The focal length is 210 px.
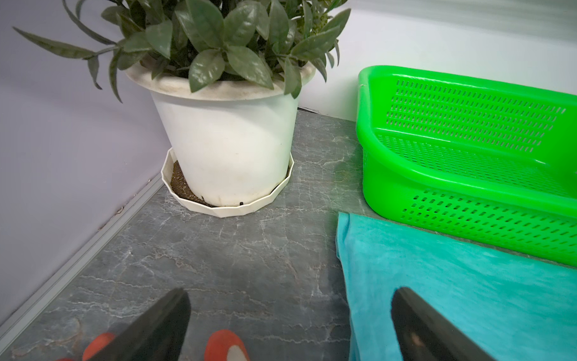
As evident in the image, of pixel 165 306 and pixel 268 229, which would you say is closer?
pixel 165 306

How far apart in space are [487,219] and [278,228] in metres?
0.202

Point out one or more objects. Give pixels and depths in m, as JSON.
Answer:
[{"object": "glove", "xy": [227, 349], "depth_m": 0.152}]

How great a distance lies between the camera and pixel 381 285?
0.172m

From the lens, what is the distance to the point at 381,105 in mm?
370

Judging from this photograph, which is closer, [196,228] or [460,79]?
[196,228]

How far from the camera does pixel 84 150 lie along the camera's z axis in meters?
0.234

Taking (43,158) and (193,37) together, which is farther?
(43,158)

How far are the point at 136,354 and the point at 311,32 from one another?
7.25 inches

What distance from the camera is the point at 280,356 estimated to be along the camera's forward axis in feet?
0.528

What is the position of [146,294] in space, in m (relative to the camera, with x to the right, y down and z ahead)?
(-0.124, 0.092, 0.184)

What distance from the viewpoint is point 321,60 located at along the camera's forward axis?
0.140 m

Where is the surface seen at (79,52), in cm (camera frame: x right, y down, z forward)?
(-10.8, -6.2, 10.7)

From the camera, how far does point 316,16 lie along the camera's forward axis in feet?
0.499

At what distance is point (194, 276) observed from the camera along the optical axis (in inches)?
7.73

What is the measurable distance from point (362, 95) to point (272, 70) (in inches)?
6.16

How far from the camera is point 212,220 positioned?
0.240 meters

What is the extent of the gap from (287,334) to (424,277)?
122 mm
